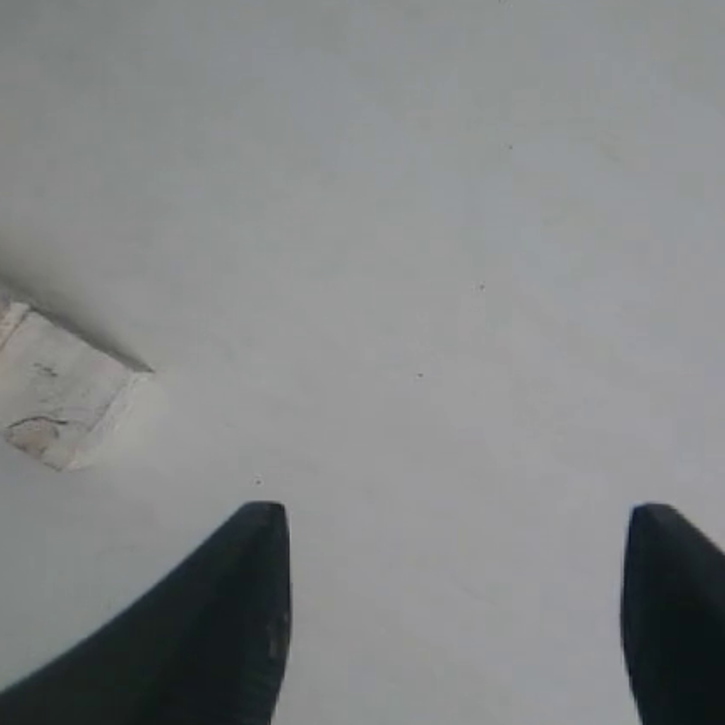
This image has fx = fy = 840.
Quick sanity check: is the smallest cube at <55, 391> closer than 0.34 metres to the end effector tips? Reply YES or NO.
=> YES
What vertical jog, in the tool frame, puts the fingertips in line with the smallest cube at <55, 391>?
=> 0.043 metres down
